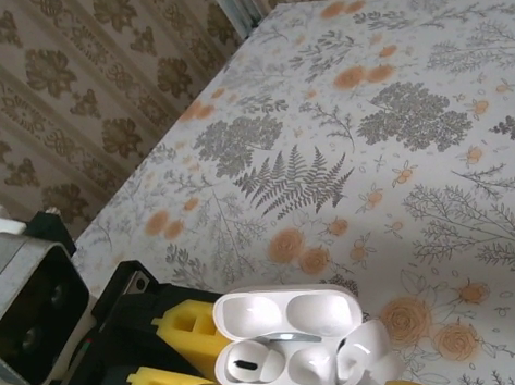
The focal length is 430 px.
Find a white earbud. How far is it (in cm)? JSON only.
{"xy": [254, 362], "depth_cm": 16.2}
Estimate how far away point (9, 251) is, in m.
0.142
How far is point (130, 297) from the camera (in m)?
0.202
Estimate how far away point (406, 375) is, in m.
0.302
